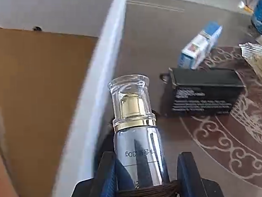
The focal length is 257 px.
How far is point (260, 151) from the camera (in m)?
0.329
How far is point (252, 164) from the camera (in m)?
0.312
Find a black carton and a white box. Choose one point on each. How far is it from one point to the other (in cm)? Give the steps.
Black carton: pixel (205, 92), depth ≈ 32.7 cm
White box: pixel (109, 55), depth ≈ 26.8 cm
Gap across the image ≈ 12.2 cm
Depth gap = 32.7 - 26.8 = 5.9 cm
Distance = sqrt(gap across the image^2 + depth gap^2) = sqrt(12.2^2 + 5.9^2) = 13.6 cm
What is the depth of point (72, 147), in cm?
18.2
